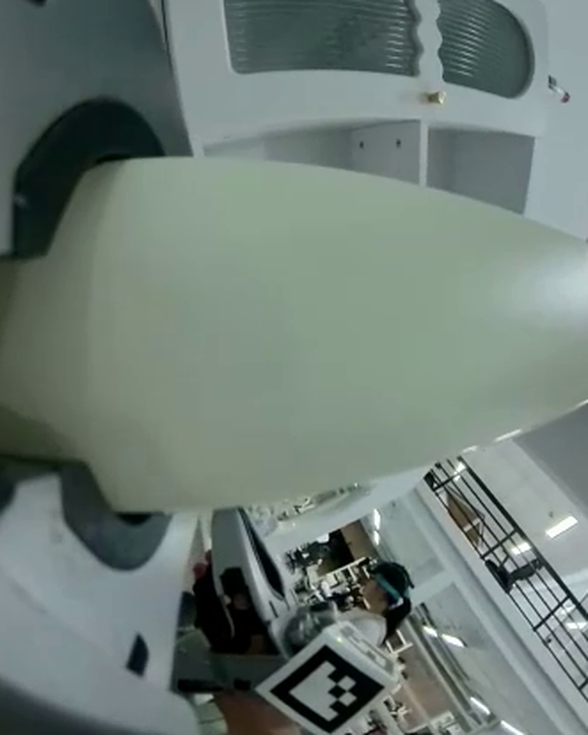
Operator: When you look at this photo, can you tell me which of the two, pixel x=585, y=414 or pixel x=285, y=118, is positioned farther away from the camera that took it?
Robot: Pixel x=585, y=414 is the more distant one.
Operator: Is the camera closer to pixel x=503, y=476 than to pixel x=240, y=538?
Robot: No.
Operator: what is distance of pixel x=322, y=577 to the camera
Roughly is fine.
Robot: Roughly 16ft from the viewpoint.
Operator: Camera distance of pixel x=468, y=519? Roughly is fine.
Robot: It's 11ft away.
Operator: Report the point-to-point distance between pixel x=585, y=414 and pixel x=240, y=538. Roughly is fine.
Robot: Close to 17ft.
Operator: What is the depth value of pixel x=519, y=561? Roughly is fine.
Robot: About 9ft.
